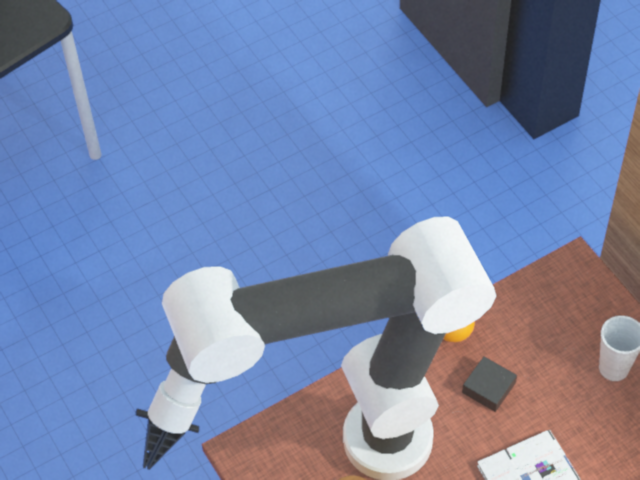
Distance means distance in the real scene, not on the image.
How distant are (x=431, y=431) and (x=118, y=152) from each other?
145.8cm

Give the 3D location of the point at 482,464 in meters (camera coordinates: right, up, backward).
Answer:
(0.251, -0.346, -2.292)

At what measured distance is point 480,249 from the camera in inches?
131.03

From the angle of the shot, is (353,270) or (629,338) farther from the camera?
(629,338)

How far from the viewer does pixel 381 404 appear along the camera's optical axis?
2119 mm

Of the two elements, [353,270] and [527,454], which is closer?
[353,270]

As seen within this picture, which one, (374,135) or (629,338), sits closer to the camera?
(629,338)

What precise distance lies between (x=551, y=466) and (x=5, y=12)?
61.88 inches

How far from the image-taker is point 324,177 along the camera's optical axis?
11.326 feet

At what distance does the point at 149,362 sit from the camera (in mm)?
3188

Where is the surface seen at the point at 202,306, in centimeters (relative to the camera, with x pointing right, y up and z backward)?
(-15.4, -8.7, -195.3)

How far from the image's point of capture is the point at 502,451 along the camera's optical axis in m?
2.303

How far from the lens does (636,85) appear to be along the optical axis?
11.753ft

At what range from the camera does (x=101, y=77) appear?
143.33 inches

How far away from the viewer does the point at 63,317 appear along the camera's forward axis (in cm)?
325.7

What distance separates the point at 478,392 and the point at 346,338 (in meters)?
0.884

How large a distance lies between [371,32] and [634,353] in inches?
63.14
